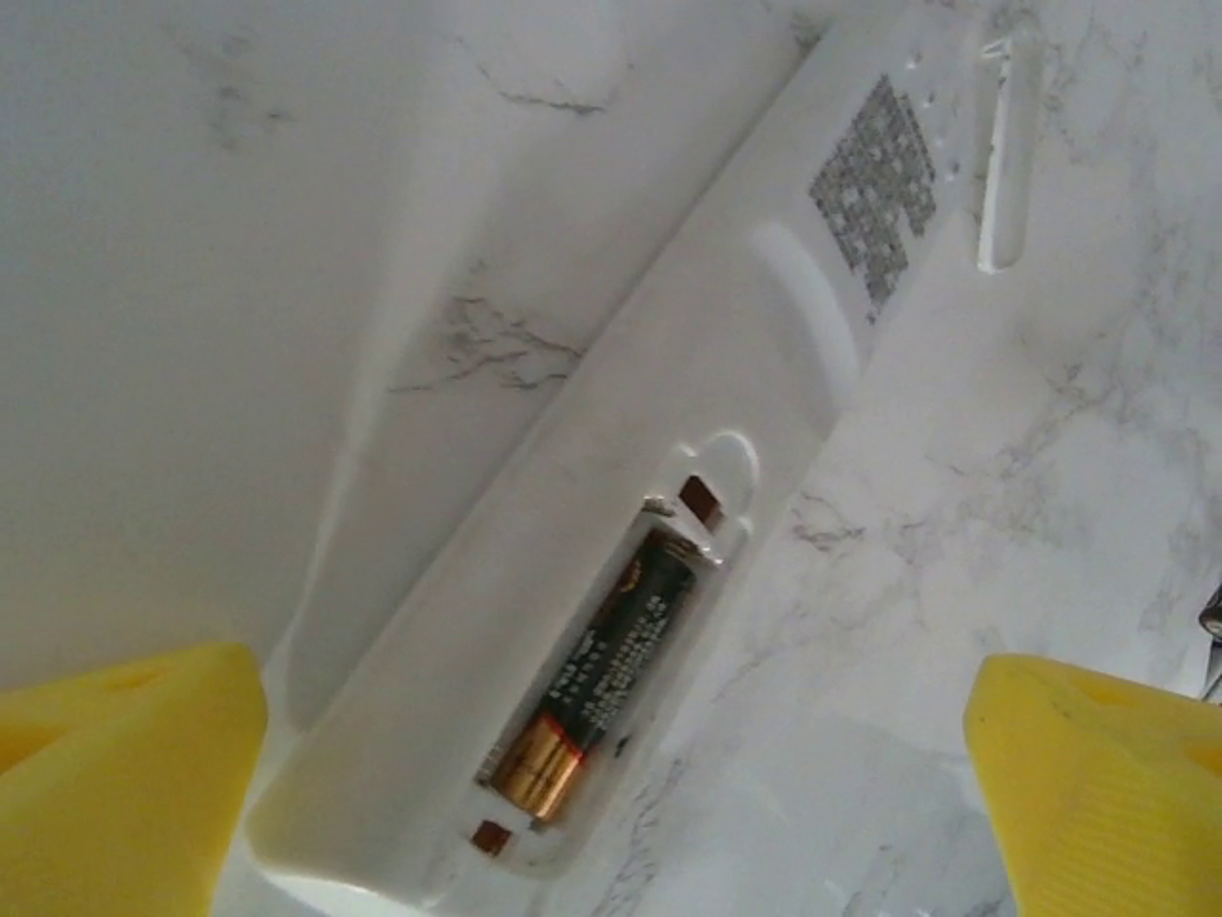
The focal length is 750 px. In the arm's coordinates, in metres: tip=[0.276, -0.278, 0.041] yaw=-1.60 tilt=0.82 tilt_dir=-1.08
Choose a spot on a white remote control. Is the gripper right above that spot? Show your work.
White remote control: pixel (631, 478)
Going straight down, the gripper lands at: (565, 663)
Error right in the image ≈ 0.012 m
Error up in the image ≈ 0.024 m
Image right, in the arm's axes = (cos(yaw), sin(yaw)) = (cos(-1.60), sin(-1.60)) = (-0.029, -1.000)
Image up, in the arm's axes = (-sin(yaw), cos(yaw)) = (1.000, -0.029)
Move = error right × image right + error up × image up = 0.012 × (-0.029, -1.000) + 0.024 × (1.000, -0.029) = (0.024, -0.013) m
Goal = tip + move = (0.276, -0.278) + (0.024, -0.013) = (0.300, -0.291) m
Distance to move = √(0.024² + (-0.013)²) = 0.027 m
Lined up (within 0.02 m)? 0.027 ≥ 0.02, so no
